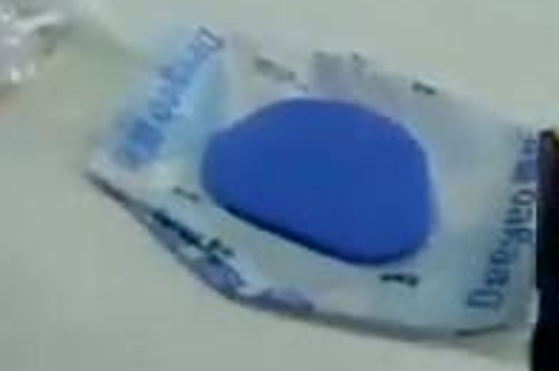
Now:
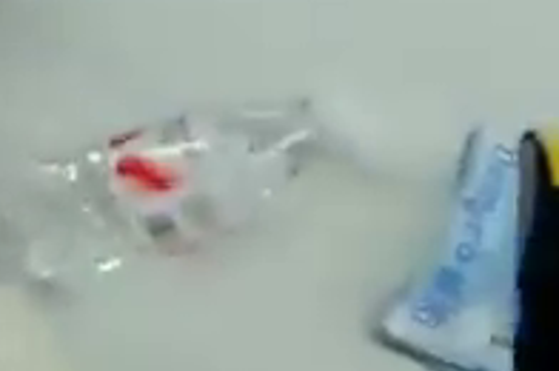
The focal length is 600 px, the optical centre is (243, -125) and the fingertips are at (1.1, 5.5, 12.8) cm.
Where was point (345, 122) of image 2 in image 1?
[99, 14]
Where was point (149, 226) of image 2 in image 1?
out of view
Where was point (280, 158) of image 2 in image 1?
[34, 35]
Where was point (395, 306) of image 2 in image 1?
[98, 151]
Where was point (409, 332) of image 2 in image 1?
[110, 174]
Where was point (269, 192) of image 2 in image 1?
[30, 64]
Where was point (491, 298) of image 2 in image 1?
[183, 156]
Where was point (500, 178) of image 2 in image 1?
[201, 58]
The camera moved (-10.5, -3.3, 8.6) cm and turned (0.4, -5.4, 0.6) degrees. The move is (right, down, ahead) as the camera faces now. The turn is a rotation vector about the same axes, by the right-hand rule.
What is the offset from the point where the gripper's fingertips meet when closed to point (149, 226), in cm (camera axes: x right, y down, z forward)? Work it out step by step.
In image 1: out of view, so can't triangulate
Depth by eye: about 22.3 cm
Right of the camera: about -4.0 cm
Down from the camera: about 15.1 cm
Offset = (right, down, depth) - fingertips = (-4.0, 15.1, 22.3) - (1.1, 5.5, 12.8) = (-5.1, 9.6, 9.5) cm
Between the fingers? no
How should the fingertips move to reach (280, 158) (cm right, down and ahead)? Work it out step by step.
In image 1: (34, 35)
Lens distortion: too large to triangulate
Depth by eye: about 24.8 cm
Right of the camera: about 1.7 cm
Down from the camera: about 12.7 cm
Offset = (right, down, depth) - fingertips = (1.7, 12.7, 24.8) - (1.1, 5.5, 12.8) = (0.6, 7.2, 12.0) cm
Between the fingers? no
